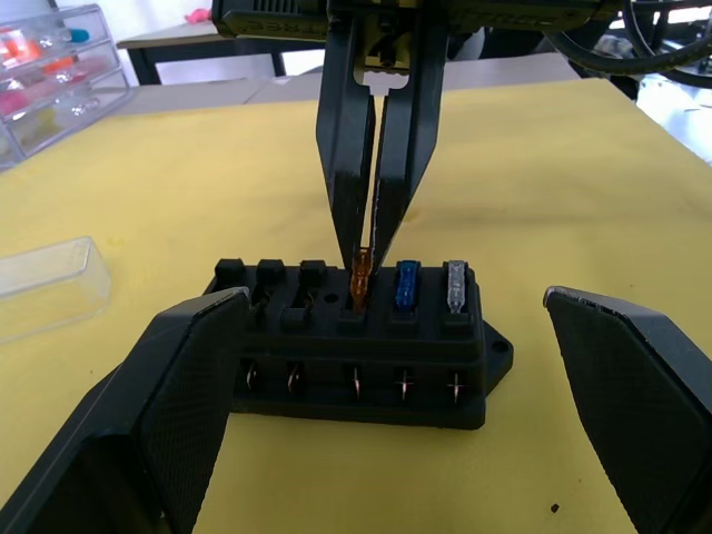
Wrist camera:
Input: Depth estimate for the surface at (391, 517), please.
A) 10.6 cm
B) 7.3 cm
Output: A
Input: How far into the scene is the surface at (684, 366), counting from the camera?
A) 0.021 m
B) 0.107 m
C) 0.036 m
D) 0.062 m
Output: D
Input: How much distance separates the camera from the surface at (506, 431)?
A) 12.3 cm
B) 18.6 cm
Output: A
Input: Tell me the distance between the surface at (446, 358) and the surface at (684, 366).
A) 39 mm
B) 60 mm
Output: B
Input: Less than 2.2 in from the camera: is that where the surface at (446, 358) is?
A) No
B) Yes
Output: A
